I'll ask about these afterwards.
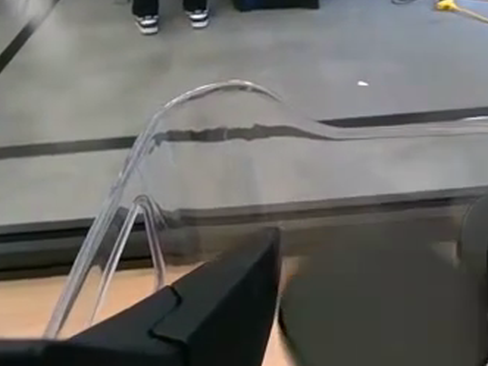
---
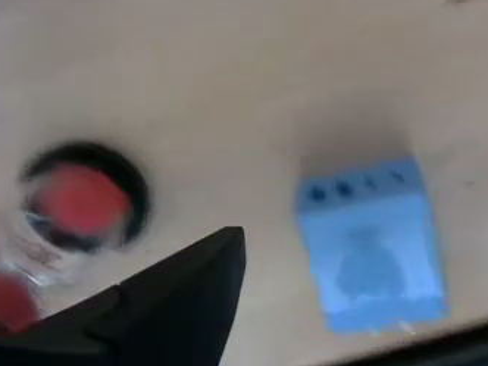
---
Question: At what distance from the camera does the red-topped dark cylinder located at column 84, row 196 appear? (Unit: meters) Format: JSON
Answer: {"answer_m": 0.18}

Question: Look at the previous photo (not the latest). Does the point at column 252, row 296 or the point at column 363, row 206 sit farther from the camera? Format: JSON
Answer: {"answer": "point at column 363, row 206"}

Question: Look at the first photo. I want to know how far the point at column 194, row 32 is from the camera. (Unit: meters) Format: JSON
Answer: {"answer_m": 2.40}

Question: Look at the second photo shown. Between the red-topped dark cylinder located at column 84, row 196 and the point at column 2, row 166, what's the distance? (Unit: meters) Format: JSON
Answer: {"answer_m": 0.03}

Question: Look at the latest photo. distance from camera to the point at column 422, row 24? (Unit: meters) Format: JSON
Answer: {"answer_m": 0.14}

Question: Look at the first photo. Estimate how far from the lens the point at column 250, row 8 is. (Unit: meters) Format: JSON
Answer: {"answer_m": 2.55}

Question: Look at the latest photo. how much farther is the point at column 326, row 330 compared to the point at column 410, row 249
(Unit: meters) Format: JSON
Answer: {"answer_m": 0.06}

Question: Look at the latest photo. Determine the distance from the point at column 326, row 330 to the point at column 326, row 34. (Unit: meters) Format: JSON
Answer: {"answer_m": 0.13}

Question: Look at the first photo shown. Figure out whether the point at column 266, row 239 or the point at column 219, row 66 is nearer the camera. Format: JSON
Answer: {"answer": "point at column 266, row 239"}

